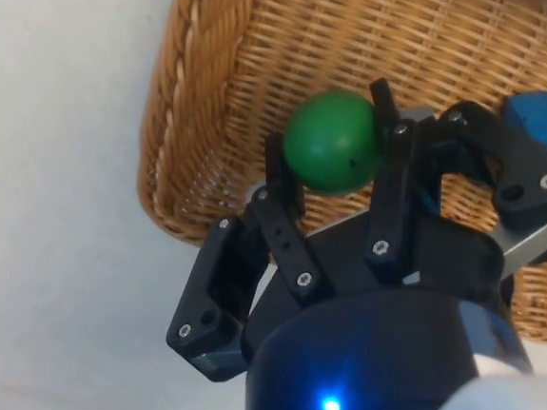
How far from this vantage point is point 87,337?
44.8cm

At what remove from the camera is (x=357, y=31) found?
0.280 m

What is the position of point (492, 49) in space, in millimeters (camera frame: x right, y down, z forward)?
(107, -76, 288)

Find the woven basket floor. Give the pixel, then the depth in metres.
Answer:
[341,51], 0.286 metres

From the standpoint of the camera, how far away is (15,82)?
0.317 m

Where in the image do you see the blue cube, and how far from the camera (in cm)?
(542, 121), 27.4 cm

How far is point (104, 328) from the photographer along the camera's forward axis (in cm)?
44.2

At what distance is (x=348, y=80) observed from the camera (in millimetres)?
296

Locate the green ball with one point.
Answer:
(333, 143)

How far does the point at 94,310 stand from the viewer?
429 millimetres

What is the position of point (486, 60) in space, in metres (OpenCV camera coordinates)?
(0.105, -0.071, 0.290)

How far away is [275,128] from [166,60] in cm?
8.8

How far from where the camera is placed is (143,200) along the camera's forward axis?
0.288 metres

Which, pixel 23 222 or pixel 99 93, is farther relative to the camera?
pixel 23 222

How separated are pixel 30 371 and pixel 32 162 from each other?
215 millimetres

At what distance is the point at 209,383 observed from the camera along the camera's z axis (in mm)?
480

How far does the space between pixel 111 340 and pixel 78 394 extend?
0.277 feet

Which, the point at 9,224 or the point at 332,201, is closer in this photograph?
the point at 332,201

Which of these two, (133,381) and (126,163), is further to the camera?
(133,381)

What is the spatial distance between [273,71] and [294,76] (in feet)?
0.036
